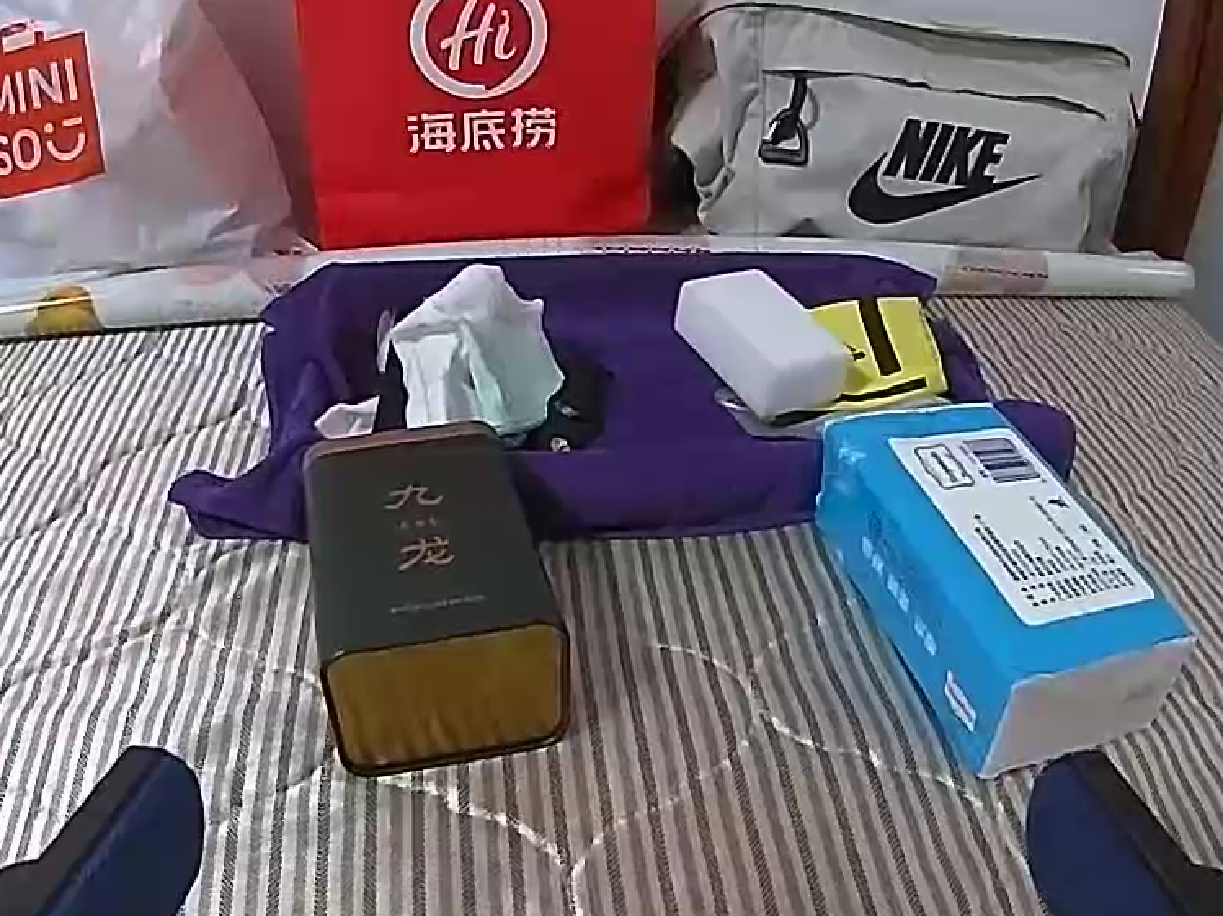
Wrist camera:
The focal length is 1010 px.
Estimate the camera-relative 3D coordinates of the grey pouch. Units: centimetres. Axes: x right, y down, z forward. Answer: 19.5, -22.0, 62.2
